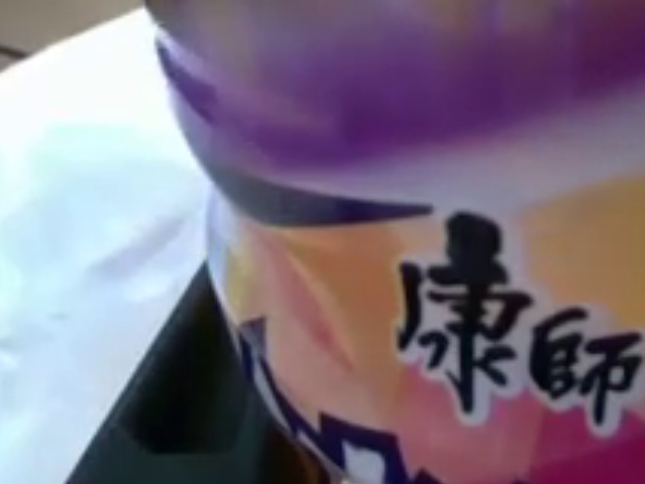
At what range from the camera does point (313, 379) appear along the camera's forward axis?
0.072 metres

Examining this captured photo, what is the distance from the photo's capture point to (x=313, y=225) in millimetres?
63

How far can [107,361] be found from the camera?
206 mm

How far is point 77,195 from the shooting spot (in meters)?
0.174

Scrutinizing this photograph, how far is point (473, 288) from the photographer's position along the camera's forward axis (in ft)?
0.197

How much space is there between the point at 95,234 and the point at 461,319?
0.421 ft

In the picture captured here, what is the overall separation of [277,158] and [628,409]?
0.027 m

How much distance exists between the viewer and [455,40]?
51 millimetres

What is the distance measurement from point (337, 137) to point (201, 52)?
11 mm

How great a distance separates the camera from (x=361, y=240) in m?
0.062

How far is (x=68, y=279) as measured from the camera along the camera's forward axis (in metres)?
0.182

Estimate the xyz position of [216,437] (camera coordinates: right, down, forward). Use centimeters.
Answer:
(-0.9, 1.7, 9.0)

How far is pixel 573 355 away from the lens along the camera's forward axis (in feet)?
0.199

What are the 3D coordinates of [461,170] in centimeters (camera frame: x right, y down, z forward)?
(0.8, -0.4, 5.6)

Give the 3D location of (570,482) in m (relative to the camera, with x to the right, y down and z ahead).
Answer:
(0.017, 0.016, 0.067)
